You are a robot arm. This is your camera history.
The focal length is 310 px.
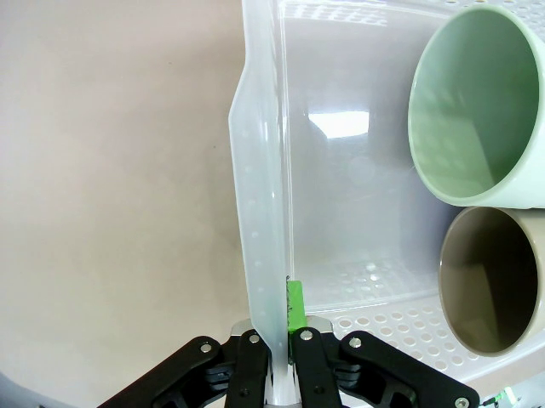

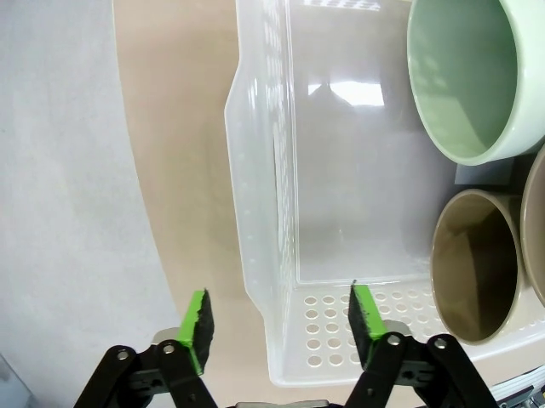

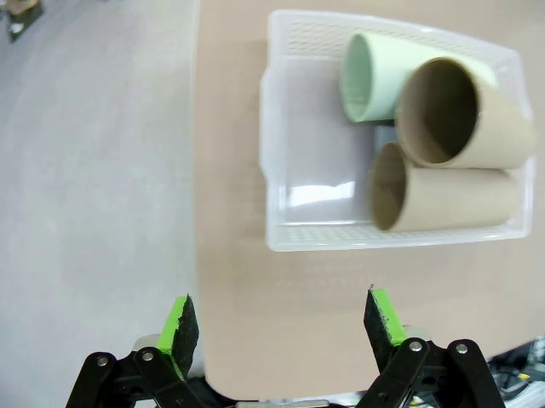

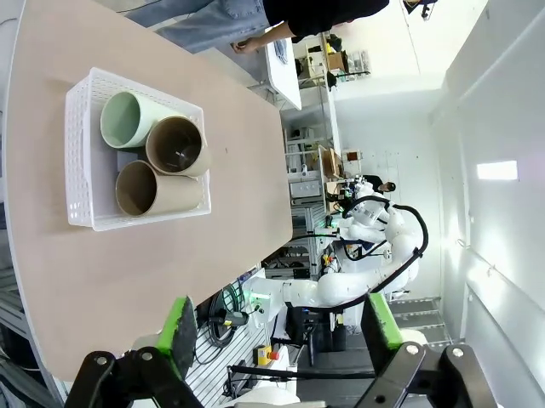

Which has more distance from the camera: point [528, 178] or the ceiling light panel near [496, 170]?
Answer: ceiling light panel near [496, 170]
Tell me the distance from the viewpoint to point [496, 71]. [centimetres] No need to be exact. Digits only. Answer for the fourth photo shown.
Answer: 244
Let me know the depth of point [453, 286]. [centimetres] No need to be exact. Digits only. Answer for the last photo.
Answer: 410
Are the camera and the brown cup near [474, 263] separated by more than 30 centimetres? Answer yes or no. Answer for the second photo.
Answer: No
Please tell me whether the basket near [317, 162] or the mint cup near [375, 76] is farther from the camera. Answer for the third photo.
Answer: basket
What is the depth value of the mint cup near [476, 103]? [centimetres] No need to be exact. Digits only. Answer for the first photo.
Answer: 14
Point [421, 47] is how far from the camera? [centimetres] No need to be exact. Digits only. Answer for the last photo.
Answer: 349
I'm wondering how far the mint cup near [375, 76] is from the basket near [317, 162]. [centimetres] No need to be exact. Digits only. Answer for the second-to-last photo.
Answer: 12
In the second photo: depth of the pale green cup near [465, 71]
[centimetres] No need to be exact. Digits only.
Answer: 13
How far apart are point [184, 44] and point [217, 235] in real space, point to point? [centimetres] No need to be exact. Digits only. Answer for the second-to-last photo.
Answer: 108
